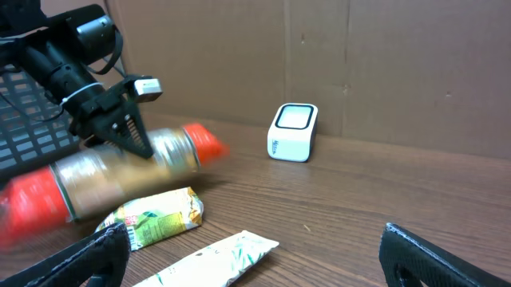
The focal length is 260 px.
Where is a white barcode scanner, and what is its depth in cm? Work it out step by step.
Position in the image: (291, 132)
Edges: (270, 128), (314, 134)
Size in the image = √((314 - 270)² + (134 - 128)²) = 44 px
True size ≈ 9.2 cm
Depth = focal length · true size / size in the image = 260 · 9.2 / 44 = 54.4 cm
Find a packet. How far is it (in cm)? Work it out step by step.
Position in the image: (162, 214)
Edges: (141, 197), (158, 240)
Size in the image = √((158 - 141)² + (240 - 197)²) = 46 px
True size ≈ 6.7 cm
Depth = focal length · true size / size in the image = 260 · 6.7 / 46 = 37.9 cm
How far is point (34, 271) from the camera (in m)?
0.060
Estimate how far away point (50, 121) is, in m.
0.560
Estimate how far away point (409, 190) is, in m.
0.421
